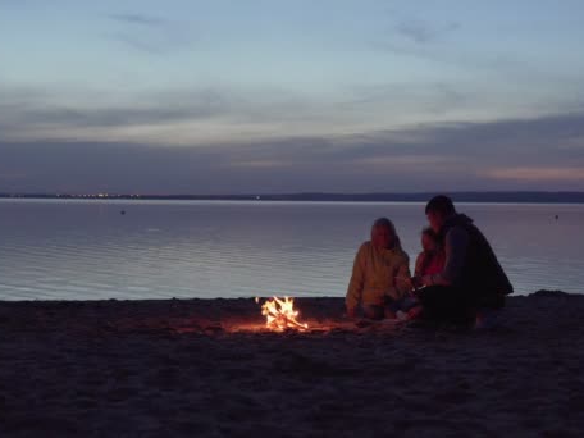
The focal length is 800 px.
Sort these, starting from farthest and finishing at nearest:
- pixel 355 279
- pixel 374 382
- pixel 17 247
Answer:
pixel 17 247, pixel 355 279, pixel 374 382

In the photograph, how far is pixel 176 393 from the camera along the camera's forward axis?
20.9 feet

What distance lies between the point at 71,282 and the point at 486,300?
17.4 meters

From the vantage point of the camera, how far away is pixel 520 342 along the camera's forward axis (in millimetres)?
9187

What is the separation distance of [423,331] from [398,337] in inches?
24.7

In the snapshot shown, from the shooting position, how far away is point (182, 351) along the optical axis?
27.5 ft

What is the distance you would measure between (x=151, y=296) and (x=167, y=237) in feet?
100

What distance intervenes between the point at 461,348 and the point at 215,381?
298 cm

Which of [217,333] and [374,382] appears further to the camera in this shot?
[217,333]

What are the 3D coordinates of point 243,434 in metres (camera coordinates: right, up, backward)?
(-0.31, -1.40, -5.21)

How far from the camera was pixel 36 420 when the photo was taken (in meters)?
5.49

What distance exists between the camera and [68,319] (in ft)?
37.2

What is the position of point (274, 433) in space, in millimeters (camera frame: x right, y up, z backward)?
(-114, -1407, -5260)

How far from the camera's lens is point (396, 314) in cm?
1086

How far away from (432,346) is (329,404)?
9.59 feet

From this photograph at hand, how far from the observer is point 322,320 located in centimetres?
1150

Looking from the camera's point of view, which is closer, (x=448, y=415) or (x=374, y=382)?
(x=448, y=415)

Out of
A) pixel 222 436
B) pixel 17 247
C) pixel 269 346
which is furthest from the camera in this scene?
pixel 17 247

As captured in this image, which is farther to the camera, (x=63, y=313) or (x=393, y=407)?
(x=63, y=313)

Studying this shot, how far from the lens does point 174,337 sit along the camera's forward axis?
9483 mm

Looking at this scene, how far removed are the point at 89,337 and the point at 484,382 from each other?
4797 millimetres

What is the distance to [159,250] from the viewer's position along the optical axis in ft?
128

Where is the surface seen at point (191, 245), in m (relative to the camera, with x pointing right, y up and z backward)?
(-5.49, -1.43, -43.65)
